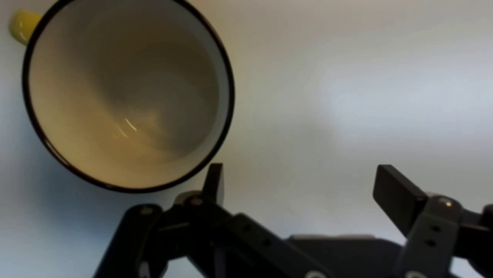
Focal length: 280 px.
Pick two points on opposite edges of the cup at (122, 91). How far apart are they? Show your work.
Real size ≈ 9.6 cm
Opposite edges: (27, 111), (231, 70)
Size in pixels = √((231 - 27)² + (111 - 70)²) = 208 px
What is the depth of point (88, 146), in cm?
16.0
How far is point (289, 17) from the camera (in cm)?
21.4
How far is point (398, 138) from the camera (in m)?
0.231
